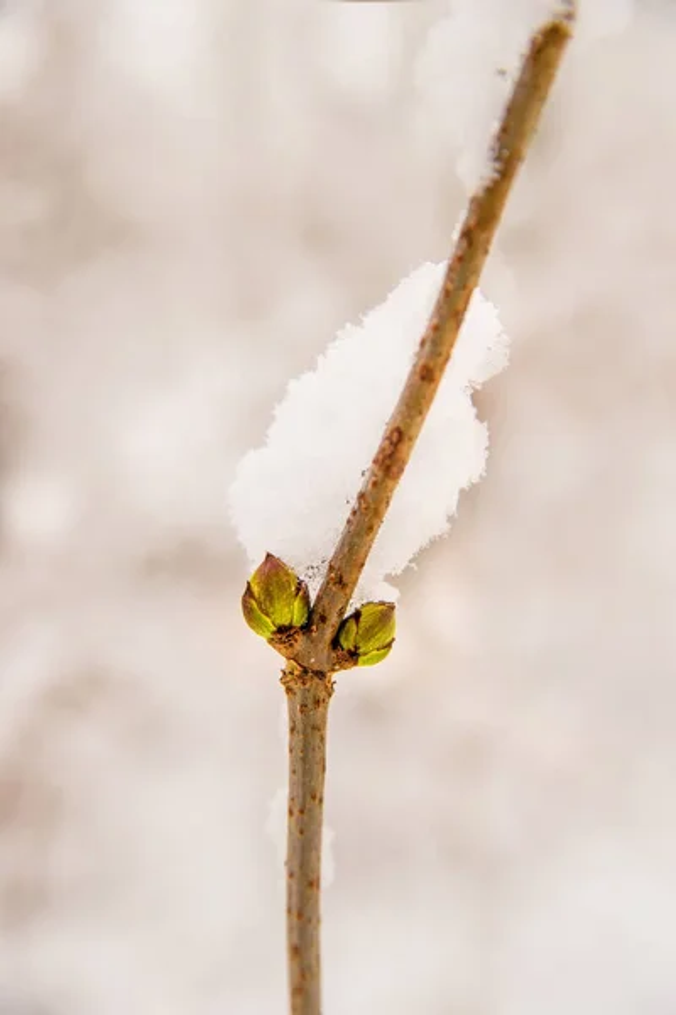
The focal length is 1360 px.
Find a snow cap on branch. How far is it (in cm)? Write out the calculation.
Pixel: (352, 430)
Edges: (254, 565), (477, 291)
Apparent span = √((477 - 254)² + (565 - 291)²) = 353 px
Actual span ≈ 4.6 cm
Depth = focal length × actual span / apparent span = 1360 × 4.6 / 353 = 17.7 cm
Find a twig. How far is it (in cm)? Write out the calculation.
Pixel: (376, 503)
Edges: (294, 1010), (565, 9)
Apparent span = √((565 - 294)² + (1010 - 9)²) = 1037 px
Actual span ≈ 11.5 cm
Depth = focal length × actual span / apparent span = 1360 × 11.5 / 1037 = 15.1 cm
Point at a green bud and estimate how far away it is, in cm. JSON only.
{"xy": [274, 599], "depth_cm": 16.1}
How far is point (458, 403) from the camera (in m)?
0.177
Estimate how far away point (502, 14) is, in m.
0.138
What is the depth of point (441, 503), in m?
0.179
